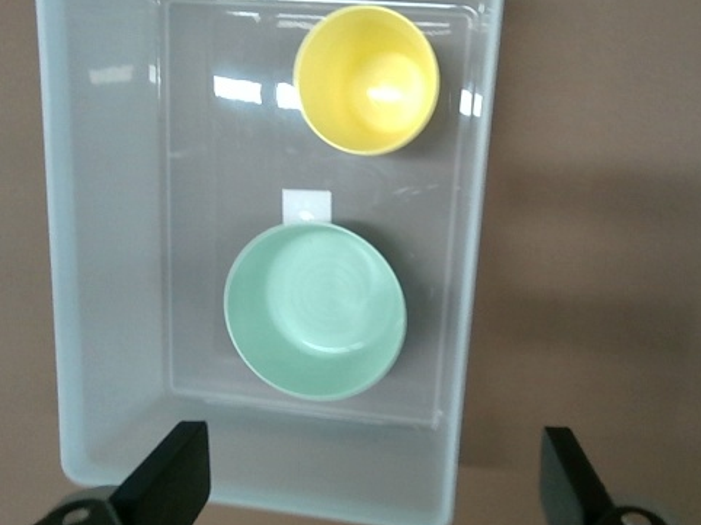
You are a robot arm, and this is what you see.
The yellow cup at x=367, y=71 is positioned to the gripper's left.
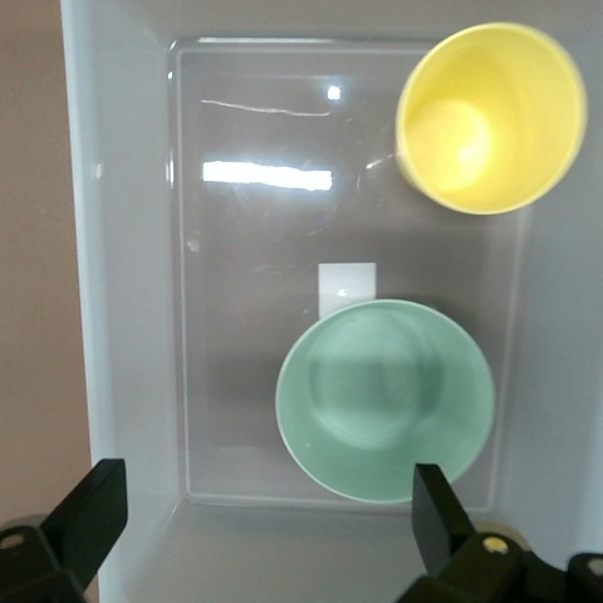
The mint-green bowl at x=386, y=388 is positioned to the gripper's right.
